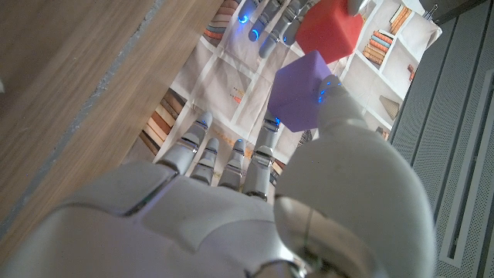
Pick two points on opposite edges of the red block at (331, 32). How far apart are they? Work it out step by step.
True size: about 5.5 cm
Endpoints: (297, 32), (360, 32)
Size in pixels = 360 - 297 = 63 px
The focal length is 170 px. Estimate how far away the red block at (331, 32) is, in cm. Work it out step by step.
Depth = focal length * true size / size in pixels = 170 * 5.5 / 63 = 14.8 cm
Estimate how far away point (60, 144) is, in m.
0.234
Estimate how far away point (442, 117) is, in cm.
122.9
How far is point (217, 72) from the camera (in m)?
0.558
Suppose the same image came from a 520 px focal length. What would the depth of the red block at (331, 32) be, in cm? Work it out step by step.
Depth = focal length * true size / size in pixels = 520 * 5.5 / 63 = 45.4 cm
